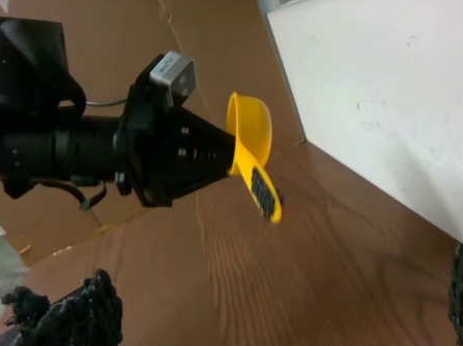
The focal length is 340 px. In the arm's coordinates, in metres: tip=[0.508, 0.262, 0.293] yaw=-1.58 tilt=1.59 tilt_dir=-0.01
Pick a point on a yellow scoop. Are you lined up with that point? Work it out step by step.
Yellow scoop: at (247, 118)
Going straight down, the gripper lands: below the image
Error right in the image ~ -0.013 m
Error up in the image ~ 0.163 m
Image right, in the arm's axes = (cos(yaw), sin(yaw)) = (cos(-1.58), sin(-1.58)) = (-0.009, -1.000)
Image up, in the arm's axes = (-sin(yaw), cos(yaw)) = (1.000, -0.009)
Move = error right * image right + error up * image up = -0.013 * (-0.009, -1.000) + 0.163 * (1.000, -0.009) = (0.163, 0.012) m
New position = tip + move = (0.508, 0.262) + (0.163, 0.012) = (0.671, 0.274) m
Distance to move = sqrt(0.163**2 + 0.012**2) = 0.163 m
Lined up (within 0.02 m)? 0.163 >= 0.02, so no
